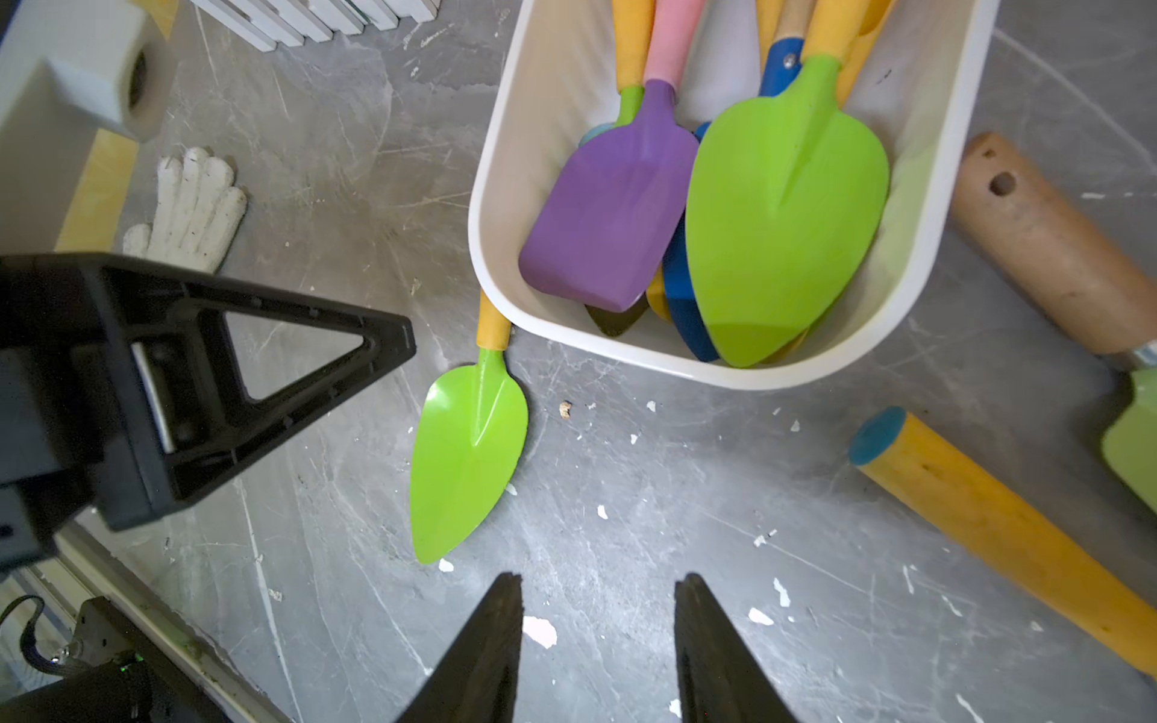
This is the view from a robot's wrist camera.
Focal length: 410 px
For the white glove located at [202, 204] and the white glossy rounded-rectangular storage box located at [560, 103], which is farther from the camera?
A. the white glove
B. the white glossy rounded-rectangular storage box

A

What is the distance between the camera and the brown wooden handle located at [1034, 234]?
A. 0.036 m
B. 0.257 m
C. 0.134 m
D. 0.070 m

C

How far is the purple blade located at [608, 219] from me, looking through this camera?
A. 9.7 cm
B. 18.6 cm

B

